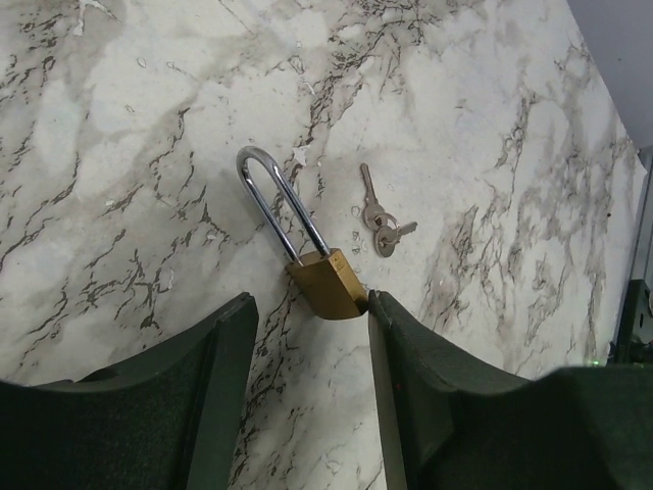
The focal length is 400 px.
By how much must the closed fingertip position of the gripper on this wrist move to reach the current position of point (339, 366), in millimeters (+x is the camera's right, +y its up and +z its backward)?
(11, -32, -25)

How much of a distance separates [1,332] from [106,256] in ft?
0.109

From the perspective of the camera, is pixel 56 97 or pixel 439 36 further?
pixel 439 36

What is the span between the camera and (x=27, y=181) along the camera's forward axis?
0.117 metres

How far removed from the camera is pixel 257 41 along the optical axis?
0.560 feet

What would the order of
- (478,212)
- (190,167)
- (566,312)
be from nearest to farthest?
(190,167) < (478,212) < (566,312)

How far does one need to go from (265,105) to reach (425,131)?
104mm

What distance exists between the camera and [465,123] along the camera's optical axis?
257mm

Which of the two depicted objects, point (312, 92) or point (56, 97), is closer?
point (56, 97)

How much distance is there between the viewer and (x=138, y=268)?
0.132 m

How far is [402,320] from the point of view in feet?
0.360

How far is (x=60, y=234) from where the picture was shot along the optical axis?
0.120 metres

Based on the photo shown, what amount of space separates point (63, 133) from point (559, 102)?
1.234 ft

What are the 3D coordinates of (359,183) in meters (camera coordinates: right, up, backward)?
(0.014, 0.033, -0.195)

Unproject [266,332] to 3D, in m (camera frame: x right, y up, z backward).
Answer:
(-0.025, -0.032, -0.156)

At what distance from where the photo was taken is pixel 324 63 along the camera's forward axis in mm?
192

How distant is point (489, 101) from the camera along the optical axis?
27.8cm

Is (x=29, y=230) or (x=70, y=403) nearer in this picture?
(x=70, y=403)

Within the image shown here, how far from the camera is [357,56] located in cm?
20.6

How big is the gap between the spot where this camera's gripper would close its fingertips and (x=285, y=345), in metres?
0.025

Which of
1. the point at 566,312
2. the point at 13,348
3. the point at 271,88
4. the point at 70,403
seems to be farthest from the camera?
the point at 566,312

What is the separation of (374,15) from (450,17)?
0.246 feet

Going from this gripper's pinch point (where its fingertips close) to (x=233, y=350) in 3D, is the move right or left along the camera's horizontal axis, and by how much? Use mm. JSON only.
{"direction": "left", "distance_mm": 20}

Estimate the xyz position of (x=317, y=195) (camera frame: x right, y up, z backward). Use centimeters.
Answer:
(-0.6, 2.5, -17.9)

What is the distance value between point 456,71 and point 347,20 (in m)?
0.091

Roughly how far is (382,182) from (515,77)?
184mm

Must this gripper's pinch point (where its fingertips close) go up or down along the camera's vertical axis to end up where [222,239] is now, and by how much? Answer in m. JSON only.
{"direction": "up", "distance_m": 0.023}
